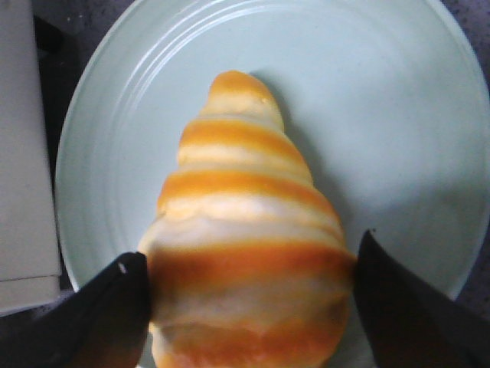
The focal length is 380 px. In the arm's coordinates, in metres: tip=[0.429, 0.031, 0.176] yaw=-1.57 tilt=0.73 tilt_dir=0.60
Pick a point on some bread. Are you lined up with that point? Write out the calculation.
Bread: pixel (249, 253)
Going straight down, the gripper lands at: (252, 278)
Offset right in the image ≈ 0.004 m
Offset up in the image ≈ 0.008 m
Image right, in the arm's axes = (cos(yaw), sin(yaw)) = (cos(-1.57), sin(-1.57)) = (0.001, -1.000)
Image up, in the arm's axes = (-sin(yaw), cos(yaw)) = (1.000, 0.001)
Move = offset right * image right + offset up * image up = 0.004 * (0.001, -1.000) + 0.008 * (1.000, 0.001) = (0.008, -0.004) m
Target = tip + move = (0.429, 0.031) + (0.008, -0.004) = (0.437, 0.027) m
Distance to move = sqrt(0.008^2 + (-0.004)^2) = 0.009 m
Lined up (within 0.02 m)? 0.009 < 0.02, so yes
